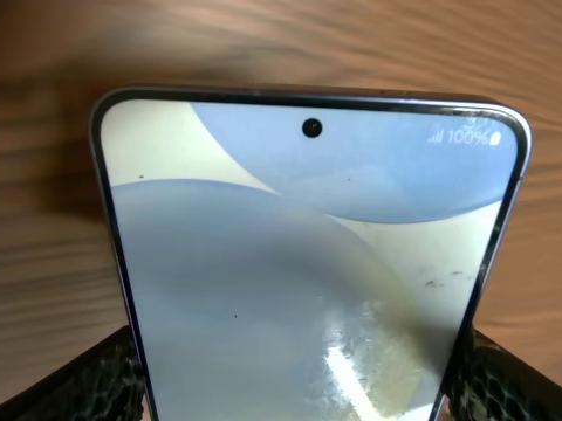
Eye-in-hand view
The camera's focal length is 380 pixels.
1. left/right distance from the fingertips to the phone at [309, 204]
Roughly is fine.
From here, 2 millimetres to the right.
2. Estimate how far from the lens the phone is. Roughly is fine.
The camera is 70 millimetres from the phone.
